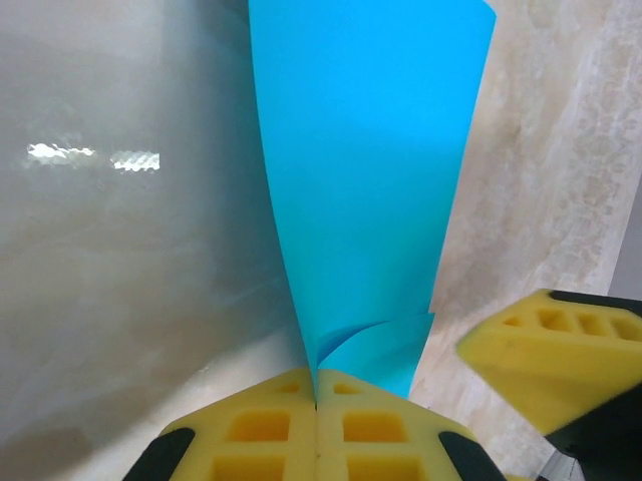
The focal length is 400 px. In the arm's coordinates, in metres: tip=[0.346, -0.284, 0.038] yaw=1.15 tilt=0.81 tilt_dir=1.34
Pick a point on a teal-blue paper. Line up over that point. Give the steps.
Teal-blue paper: pixel (368, 84)
Where the gripper would land: (262, 352)
Gap right in the picture ≈ 0.032 m
Gap up in the picture ≈ 0.069 m
Picture right, in the arm's axes = (cos(yaw), sin(yaw)) = (cos(1.15), sin(1.15)) = (0.408, 0.913)
Picture up, in the arm's axes = (-sin(yaw), cos(yaw)) = (-0.913, 0.408)
Move = gap right × picture right + gap up × picture up = 0.032 × (0.408, 0.913) + 0.069 × (-0.913, 0.408) = (-0.050, 0.057) m
Target = tip + move = (0.346, -0.284) + (-0.050, 0.057) = (0.296, -0.227) m
Distance to move = √((-0.050)² + 0.057²) = 0.076 m
Lined up before moving (within 0.02 m)? 0.076 ≥ 0.02, so no
